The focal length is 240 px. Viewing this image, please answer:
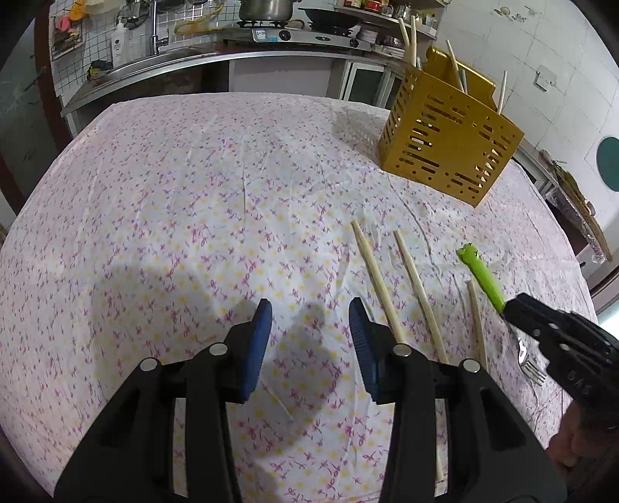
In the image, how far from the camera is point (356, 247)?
0.19 m

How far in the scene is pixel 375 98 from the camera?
3.972ft

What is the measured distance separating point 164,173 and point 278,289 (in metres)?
0.16

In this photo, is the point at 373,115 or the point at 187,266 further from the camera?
the point at 373,115

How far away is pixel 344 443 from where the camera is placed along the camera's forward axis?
0.342ft

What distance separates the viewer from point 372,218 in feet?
0.68

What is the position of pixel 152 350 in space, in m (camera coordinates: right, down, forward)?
(-0.096, 0.064, 0.113)

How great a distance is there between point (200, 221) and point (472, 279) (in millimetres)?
250

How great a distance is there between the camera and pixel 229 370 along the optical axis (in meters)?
0.07

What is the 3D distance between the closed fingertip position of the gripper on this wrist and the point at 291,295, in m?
0.03

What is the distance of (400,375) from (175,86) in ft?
3.21

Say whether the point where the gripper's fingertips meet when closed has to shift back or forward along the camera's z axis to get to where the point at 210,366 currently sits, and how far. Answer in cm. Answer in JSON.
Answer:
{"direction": "back", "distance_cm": 6.6}

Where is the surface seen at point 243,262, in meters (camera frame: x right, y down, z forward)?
(-0.045, 0.011, 0.161)

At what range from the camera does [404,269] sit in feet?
0.60

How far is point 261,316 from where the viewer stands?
0.339ft

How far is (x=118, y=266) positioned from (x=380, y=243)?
211 millimetres

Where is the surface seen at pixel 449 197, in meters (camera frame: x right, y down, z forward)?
(0.180, -0.064, 0.264)

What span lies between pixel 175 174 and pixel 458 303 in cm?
28.6

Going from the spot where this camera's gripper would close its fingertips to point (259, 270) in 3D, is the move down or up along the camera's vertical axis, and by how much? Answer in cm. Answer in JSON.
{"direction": "up", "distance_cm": 1.9}

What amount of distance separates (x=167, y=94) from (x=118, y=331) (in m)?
0.88

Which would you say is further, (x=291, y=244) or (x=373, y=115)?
(x=373, y=115)

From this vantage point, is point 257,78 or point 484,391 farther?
point 257,78

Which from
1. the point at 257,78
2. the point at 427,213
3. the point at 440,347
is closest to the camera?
the point at 440,347

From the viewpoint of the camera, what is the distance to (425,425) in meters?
0.04

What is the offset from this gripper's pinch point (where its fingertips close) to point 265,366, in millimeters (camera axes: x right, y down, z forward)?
(-25, 35, -5)

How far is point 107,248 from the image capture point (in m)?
0.14

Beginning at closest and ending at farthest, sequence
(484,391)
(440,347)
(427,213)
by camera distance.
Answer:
(484,391)
(440,347)
(427,213)
